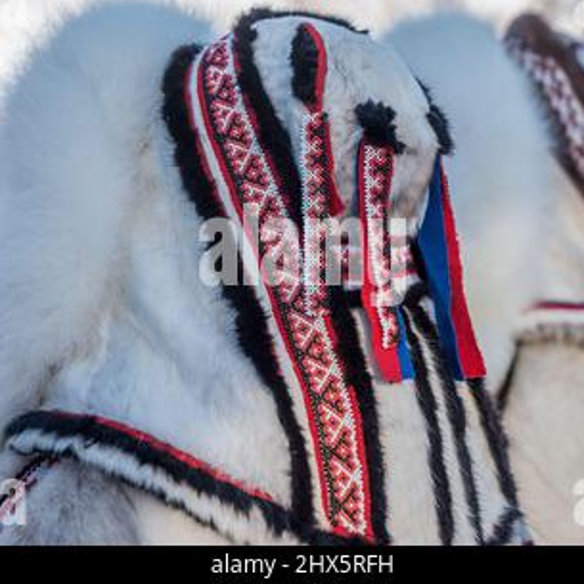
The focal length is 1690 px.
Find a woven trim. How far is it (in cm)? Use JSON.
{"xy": [284, 297], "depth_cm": 127.2}
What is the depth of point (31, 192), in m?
1.269
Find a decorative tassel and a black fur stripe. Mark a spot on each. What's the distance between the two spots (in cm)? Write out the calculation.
Decorative tassel: pixel (449, 280), depth ≈ 134.9 cm
Black fur stripe: pixel (236, 295), depth ≈ 126.4 cm
Difference across the image ≈ 16.7 cm
Depth difference = 134.9 - 126.4 = 8.5 cm
Straight-line distance = sqrt(difference across the image^2 + depth difference^2) = sqrt(16.7^2 + 8.5^2) = 18.7 cm
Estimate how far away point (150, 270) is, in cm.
126.7
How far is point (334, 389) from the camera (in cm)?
127.6
